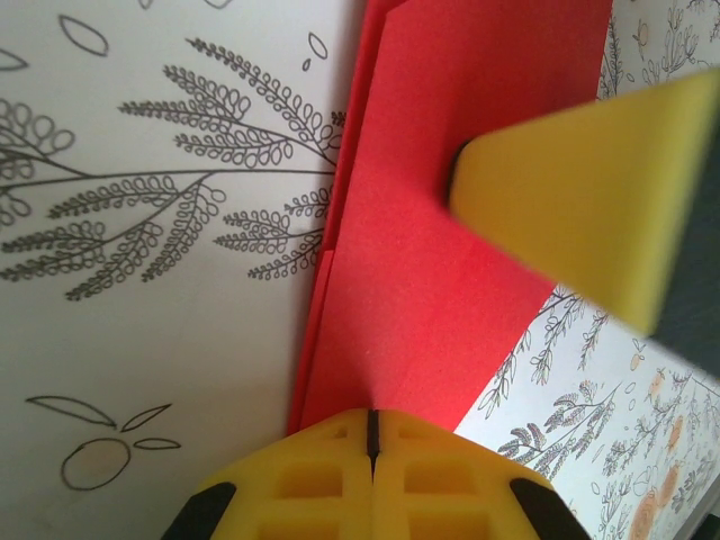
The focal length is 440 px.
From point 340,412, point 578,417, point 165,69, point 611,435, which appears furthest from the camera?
point 611,435

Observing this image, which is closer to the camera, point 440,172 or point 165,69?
point 165,69

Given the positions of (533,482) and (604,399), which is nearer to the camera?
(533,482)

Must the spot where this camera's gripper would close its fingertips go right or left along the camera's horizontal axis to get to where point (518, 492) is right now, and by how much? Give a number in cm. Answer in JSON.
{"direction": "right", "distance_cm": 1.9}

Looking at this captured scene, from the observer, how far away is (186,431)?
7.1cm

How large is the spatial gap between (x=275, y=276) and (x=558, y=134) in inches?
2.02

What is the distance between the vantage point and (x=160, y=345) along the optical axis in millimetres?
66

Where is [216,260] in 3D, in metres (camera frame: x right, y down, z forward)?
(-0.023, -0.002, 0.070)

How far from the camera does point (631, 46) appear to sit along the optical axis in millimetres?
145

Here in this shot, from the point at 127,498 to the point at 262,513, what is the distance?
0.03 m

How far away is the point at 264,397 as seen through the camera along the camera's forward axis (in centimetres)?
7.9

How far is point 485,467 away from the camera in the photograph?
6.6 centimetres

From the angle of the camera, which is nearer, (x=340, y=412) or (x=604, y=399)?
(x=340, y=412)

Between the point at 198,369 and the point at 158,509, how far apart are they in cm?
2.4

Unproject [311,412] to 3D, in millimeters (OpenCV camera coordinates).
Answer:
(-10, 27, 85)

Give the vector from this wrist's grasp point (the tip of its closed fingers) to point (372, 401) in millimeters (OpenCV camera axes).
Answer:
(0, -6, 1)

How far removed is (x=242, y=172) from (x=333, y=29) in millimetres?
30

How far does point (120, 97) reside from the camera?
0.06 metres

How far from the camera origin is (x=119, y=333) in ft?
0.20

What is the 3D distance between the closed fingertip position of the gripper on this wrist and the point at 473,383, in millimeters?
36

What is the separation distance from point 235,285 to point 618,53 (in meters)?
0.14

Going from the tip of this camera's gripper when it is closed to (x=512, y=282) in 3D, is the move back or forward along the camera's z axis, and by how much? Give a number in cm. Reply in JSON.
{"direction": "forward", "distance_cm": 2.4}

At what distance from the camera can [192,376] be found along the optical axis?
7.0 cm

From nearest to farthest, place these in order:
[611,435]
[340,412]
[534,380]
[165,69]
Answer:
[165,69] → [340,412] → [534,380] → [611,435]

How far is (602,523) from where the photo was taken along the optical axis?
20.5 cm

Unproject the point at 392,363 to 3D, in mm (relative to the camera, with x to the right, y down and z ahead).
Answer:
(6, 20, 95)
